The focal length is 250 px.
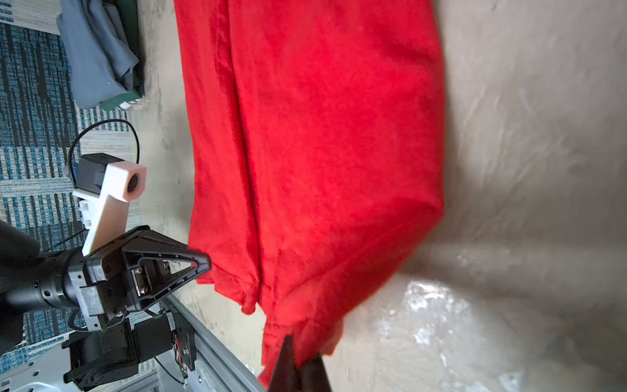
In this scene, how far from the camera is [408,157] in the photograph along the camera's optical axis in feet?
0.355

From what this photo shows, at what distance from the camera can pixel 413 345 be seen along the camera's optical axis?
121mm

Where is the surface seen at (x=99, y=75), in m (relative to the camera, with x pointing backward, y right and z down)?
(-0.394, -0.350, -0.184)

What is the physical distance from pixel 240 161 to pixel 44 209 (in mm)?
674

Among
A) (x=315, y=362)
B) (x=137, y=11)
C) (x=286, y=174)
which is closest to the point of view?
(x=315, y=362)

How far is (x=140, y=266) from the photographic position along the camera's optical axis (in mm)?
242

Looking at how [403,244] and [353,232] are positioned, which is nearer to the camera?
[403,244]

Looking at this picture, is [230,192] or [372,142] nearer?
[372,142]

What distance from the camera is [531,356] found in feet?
0.298

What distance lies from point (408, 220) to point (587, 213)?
51 millimetres

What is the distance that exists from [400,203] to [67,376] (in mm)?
498

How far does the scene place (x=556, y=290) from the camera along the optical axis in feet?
0.277

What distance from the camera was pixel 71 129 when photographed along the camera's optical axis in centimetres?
59.0

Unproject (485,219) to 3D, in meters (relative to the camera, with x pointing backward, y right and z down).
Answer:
(-0.096, 0.062, 0.008)

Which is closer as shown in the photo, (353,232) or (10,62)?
(353,232)

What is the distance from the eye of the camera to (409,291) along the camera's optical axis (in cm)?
12.0

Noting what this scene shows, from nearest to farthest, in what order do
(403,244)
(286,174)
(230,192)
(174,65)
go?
(403,244) → (286,174) → (230,192) → (174,65)

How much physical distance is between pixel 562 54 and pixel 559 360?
8.8 cm

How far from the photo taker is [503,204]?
9.2cm

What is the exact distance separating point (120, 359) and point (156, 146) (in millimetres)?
325

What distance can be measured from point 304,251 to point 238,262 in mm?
91

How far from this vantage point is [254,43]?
0.565 ft

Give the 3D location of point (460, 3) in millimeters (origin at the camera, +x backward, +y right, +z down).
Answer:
(-94, 52, -64)
